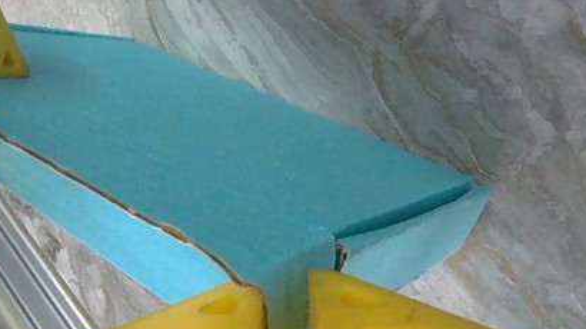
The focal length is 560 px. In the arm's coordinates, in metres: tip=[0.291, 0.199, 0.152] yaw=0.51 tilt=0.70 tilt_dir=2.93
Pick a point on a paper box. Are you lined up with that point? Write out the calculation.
Paper box: pixel (199, 180)
Going straight down, the gripper lands at: (370, 251)
Offset right in the picture ≈ -0.032 m
Offset up in the picture ≈ 0.017 m
Picture right, in the arm's axes = (cos(yaw), sin(yaw)) = (cos(0.51), sin(0.51)) = (0.873, 0.488)
Picture up, in the arm's axes = (-sin(yaw), cos(yaw)) = (-0.488, 0.873)
Move = offset right * picture right + offset up * picture up = -0.032 * (0.873, 0.488) + 0.017 * (-0.488, 0.873) = (-0.036, -0.001) m
New position = tip + move = (0.291, 0.199) + (-0.036, -0.001) = (0.255, 0.198) m
Length of the move = sqrt((-0.036)^2 + (-0.001)^2) = 0.036 m
Lined up (within 0.02 m)? 0.036 >= 0.02, so no
